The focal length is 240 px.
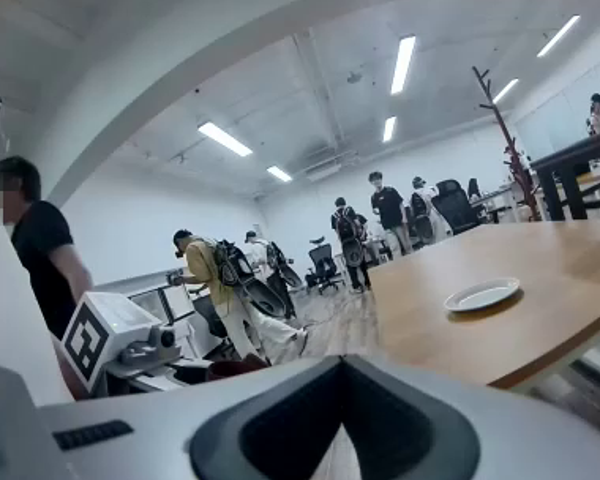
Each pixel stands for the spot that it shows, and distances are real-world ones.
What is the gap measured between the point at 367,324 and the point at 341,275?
7.139 feet

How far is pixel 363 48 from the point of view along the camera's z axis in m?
2.604

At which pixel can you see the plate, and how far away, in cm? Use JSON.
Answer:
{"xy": [480, 297], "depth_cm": 39.7}

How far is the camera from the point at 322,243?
495.8cm

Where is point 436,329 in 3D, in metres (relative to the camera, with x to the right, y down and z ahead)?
(0.252, 0.168, 0.384)

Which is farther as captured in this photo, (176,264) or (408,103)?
(408,103)

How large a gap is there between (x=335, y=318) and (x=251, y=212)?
3.373 metres

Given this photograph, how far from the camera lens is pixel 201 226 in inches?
161.58

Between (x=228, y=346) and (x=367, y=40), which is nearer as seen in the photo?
(x=367, y=40)

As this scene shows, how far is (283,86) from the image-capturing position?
117.16 inches

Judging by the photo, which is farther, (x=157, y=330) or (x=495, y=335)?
(x=495, y=335)

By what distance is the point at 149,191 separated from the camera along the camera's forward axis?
131.32 inches

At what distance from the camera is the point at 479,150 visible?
4041mm

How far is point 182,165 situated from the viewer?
370.1cm

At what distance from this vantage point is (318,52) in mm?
2574

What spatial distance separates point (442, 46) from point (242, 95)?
296.8 centimetres

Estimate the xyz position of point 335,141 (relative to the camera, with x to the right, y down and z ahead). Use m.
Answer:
(0.717, -2.115, 4.867)

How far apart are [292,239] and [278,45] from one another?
144.25 inches
